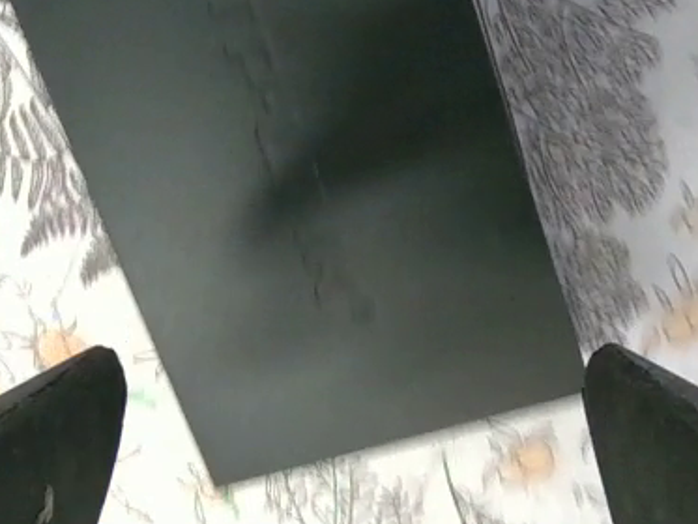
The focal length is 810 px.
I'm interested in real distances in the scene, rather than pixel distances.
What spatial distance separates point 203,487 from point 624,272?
136 millimetres

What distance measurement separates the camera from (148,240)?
0.195 meters

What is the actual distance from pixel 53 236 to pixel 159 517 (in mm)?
90

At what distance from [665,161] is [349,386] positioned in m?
0.095

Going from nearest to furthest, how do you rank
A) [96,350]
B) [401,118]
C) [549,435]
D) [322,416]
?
[96,350] → [401,118] → [322,416] → [549,435]

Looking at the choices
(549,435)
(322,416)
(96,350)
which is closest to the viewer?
(96,350)

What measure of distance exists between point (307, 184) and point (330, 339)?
38mm

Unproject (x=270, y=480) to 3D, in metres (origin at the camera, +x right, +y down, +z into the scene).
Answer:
(-0.023, 0.064, 0.237)

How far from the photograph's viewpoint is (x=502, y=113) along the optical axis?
0.575ft

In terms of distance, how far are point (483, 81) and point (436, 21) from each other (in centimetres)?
1.6

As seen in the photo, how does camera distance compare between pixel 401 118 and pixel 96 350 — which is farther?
pixel 401 118

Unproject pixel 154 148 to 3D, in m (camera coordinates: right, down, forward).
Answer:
(-0.045, -0.026, 0.189)

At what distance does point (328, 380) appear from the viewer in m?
0.197

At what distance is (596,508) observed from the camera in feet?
0.740

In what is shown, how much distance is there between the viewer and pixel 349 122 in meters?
0.181

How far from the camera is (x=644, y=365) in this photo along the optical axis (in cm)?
12.5

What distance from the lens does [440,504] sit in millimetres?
232

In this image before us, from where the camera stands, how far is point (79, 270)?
0.748 feet

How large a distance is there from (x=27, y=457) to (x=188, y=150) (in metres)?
0.096

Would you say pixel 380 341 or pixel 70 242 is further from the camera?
pixel 70 242

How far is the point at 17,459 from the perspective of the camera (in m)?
0.104

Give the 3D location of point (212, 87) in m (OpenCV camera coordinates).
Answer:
(-0.031, -0.040, 0.184)

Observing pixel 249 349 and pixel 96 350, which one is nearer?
pixel 96 350
